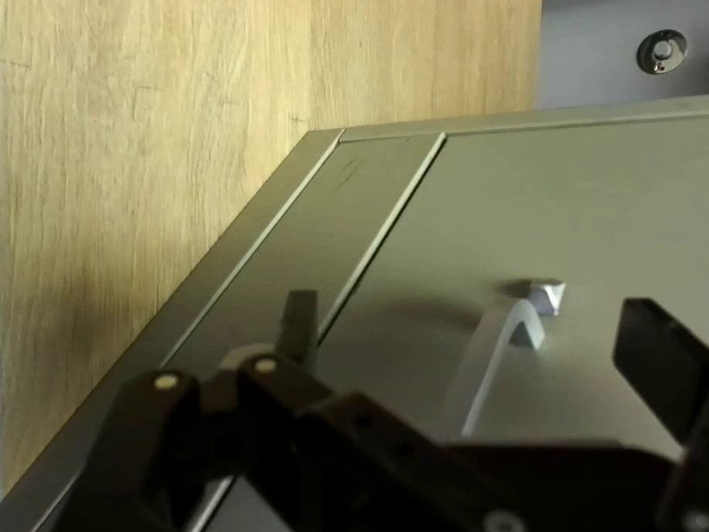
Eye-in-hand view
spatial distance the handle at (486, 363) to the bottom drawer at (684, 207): 4.6 inches
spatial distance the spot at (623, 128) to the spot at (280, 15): 9.7 inches
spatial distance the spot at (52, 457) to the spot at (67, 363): 1.9 inches
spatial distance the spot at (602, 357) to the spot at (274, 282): 7.1 inches
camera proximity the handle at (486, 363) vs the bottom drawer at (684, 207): the handle
